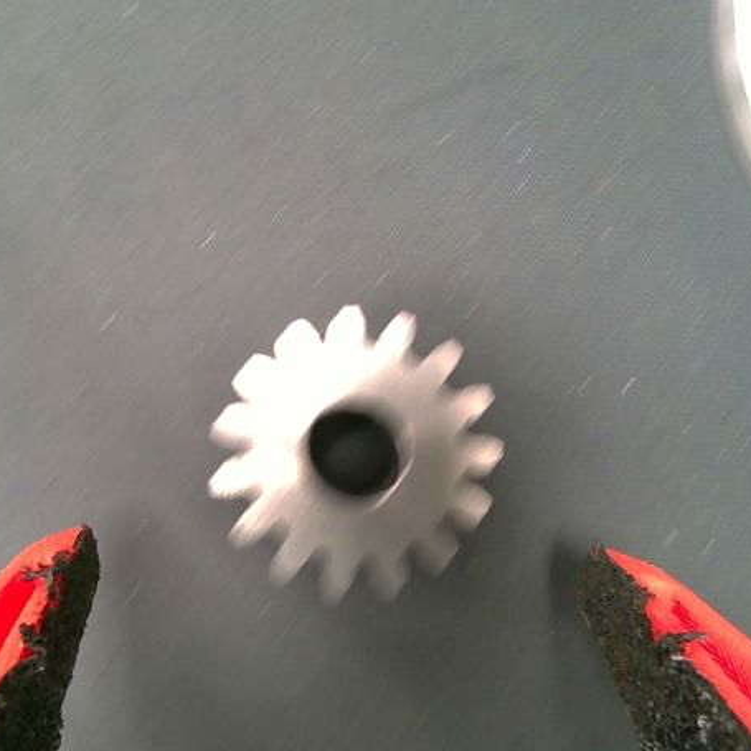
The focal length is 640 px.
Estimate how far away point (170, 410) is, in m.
0.119
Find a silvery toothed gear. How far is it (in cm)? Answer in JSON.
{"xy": [345, 429], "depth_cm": 11.3}
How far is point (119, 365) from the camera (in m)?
0.120
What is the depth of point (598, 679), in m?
0.116
